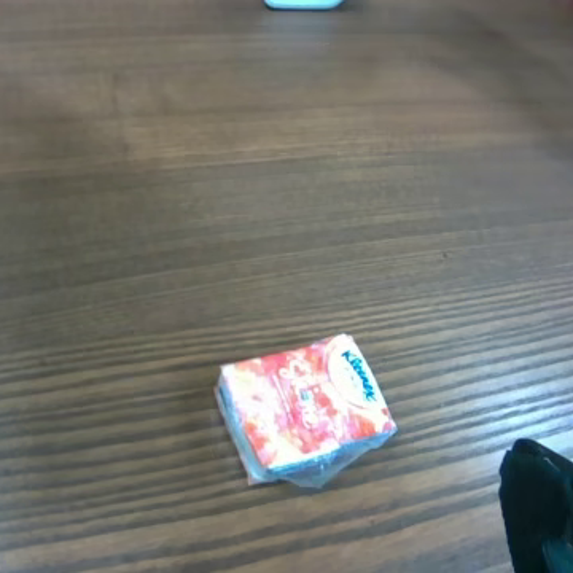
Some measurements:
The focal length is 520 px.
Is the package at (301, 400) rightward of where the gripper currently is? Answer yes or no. yes
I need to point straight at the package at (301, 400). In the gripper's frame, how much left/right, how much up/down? 1.2 inches to the right and 3.1 inches down
